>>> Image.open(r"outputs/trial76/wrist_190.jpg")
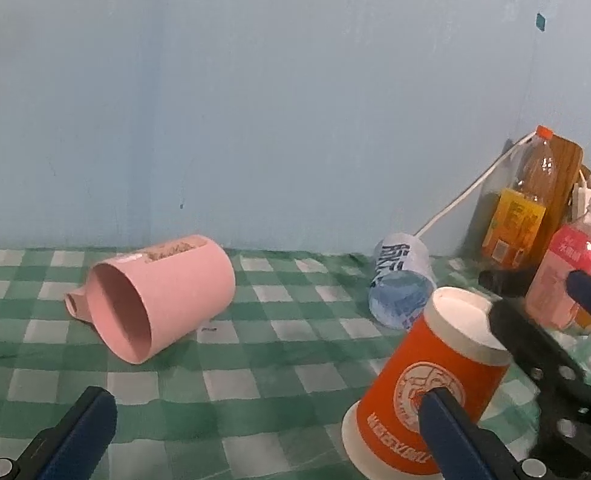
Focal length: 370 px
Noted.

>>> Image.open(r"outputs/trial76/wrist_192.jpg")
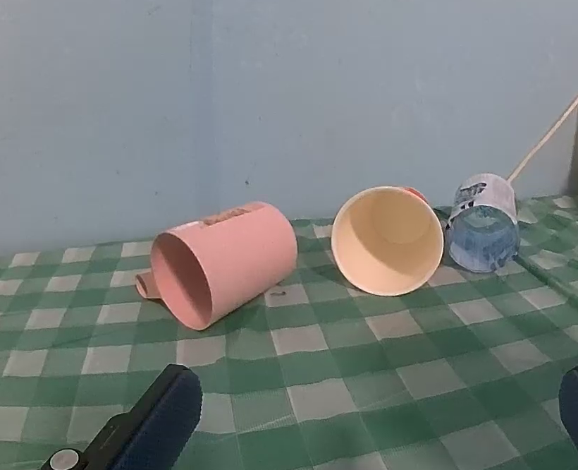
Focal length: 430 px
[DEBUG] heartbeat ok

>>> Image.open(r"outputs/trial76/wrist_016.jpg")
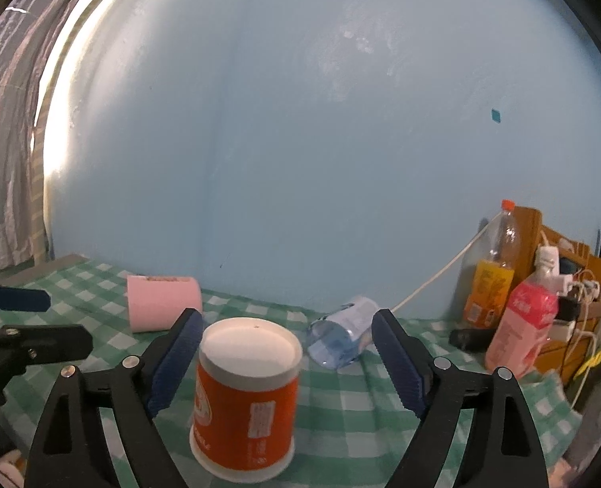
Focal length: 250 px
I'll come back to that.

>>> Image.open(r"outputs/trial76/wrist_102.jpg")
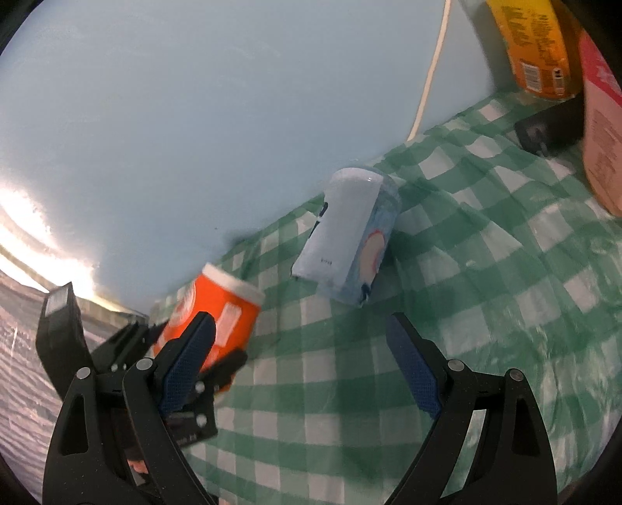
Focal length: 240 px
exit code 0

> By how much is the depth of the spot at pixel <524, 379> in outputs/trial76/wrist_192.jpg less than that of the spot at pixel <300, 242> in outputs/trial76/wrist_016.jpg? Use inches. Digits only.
7.1
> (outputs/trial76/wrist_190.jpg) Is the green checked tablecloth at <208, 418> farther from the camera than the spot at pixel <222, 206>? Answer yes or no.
No
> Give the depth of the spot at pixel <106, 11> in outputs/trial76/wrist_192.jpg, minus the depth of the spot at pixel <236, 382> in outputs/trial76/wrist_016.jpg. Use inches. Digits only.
10.3
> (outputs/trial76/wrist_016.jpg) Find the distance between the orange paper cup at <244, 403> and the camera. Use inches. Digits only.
4.0
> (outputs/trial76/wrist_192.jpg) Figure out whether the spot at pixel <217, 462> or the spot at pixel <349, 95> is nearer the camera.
spot at pixel <217, 462>
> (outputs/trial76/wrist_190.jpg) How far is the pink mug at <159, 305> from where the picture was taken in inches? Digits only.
8.3
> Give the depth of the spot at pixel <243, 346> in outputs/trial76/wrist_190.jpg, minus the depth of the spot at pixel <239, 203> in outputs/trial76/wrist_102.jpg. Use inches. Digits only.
-2.1
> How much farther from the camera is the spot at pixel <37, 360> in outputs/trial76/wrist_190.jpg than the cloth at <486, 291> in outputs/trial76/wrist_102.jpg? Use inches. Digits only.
2.7
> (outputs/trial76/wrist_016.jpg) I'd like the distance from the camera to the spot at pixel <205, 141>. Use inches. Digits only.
14.9
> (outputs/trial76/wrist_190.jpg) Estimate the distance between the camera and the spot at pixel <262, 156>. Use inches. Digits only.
15.9
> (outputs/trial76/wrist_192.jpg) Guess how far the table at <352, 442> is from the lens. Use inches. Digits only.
8.1
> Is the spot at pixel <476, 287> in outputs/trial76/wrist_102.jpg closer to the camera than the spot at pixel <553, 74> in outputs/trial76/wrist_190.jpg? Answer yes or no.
Yes
